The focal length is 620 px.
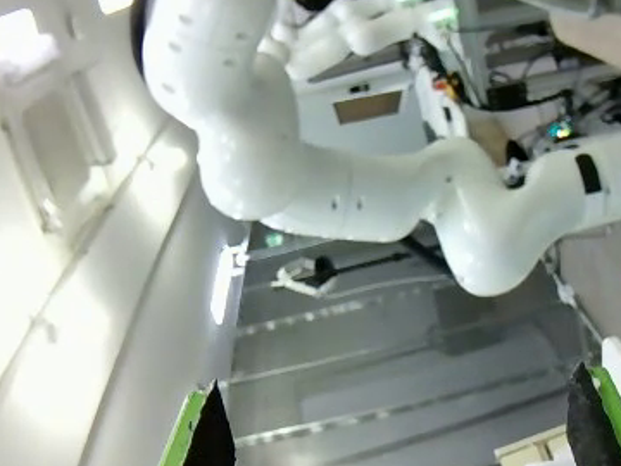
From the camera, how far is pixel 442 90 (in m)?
2.44

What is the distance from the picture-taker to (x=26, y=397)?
2.11 metres

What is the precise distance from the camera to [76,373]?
2465 millimetres

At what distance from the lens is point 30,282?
7.666 feet

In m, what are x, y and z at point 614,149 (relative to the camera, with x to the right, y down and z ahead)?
(0.406, -0.113, 0.771)

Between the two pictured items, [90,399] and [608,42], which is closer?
[608,42]

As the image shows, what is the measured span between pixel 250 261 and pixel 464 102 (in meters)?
2.97

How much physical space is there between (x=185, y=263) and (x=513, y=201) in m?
3.37

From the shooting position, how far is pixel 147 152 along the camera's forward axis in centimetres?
378.9

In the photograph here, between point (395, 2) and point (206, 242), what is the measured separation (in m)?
2.52

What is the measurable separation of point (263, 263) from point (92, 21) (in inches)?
92.64

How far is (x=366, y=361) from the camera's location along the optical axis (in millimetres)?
4243

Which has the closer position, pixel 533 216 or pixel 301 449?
pixel 533 216

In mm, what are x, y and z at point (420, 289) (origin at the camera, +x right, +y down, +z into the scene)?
(823, 426, 4702)

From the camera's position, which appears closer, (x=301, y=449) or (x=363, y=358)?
(x=301, y=449)

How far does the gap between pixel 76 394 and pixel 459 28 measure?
2037mm

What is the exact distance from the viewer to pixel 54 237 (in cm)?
259.5

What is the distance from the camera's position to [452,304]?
176.93 inches

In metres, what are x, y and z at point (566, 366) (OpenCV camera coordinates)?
(1.637, 0.872, 3.768)

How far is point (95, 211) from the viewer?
299.7 centimetres

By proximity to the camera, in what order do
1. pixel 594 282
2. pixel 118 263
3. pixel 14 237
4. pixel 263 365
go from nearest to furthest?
1. pixel 14 237
2. pixel 118 263
3. pixel 594 282
4. pixel 263 365

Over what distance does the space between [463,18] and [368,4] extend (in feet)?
1.57

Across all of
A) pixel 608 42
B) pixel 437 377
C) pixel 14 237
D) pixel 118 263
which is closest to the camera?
pixel 608 42
